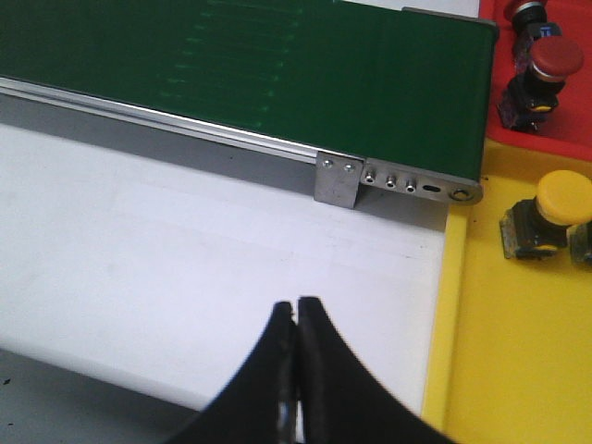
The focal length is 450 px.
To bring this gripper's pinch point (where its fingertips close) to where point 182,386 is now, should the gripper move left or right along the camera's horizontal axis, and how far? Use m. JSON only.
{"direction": "left", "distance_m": 0.078}

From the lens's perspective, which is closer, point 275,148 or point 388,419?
point 388,419

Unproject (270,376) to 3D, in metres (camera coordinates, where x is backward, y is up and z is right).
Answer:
(-0.079, -0.028, -0.004)

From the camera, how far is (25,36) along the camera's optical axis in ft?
1.210

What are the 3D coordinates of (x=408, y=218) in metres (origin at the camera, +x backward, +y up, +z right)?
(-0.368, -0.006, 0.093)

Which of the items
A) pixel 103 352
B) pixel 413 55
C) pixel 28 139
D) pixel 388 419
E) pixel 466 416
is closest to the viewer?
pixel 388 419

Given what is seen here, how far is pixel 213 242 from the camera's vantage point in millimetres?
361

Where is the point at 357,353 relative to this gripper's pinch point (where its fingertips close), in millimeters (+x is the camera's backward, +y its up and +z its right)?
(-204, -68, 42)

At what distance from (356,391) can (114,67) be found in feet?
1.131

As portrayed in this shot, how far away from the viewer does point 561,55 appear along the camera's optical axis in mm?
341

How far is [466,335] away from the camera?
323 millimetres

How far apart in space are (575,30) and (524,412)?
1.227 ft

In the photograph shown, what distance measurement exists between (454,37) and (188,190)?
247 mm

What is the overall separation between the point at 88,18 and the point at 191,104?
0.128m

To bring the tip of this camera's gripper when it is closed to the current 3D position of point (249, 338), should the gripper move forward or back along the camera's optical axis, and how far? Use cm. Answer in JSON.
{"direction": "forward", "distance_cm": 21.0}

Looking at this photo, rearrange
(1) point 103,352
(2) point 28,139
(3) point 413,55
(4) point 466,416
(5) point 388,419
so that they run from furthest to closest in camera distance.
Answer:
(2) point 28,139
(3) point 413,55
(1) point 103,352
(4) point 466,416
(5) point 388,419

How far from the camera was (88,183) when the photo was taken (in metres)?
0.387

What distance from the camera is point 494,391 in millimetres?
306

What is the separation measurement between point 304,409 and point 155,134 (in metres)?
0.360

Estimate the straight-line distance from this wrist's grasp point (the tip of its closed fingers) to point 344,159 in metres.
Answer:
0.214

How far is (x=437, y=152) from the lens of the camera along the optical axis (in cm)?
31.3

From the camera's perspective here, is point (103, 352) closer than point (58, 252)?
Yes

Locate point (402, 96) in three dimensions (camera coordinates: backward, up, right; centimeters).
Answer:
(-33.6, 8.4, 8.1)

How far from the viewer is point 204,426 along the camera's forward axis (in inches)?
2.54

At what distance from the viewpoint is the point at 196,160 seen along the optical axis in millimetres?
397

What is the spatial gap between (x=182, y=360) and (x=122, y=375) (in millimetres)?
41
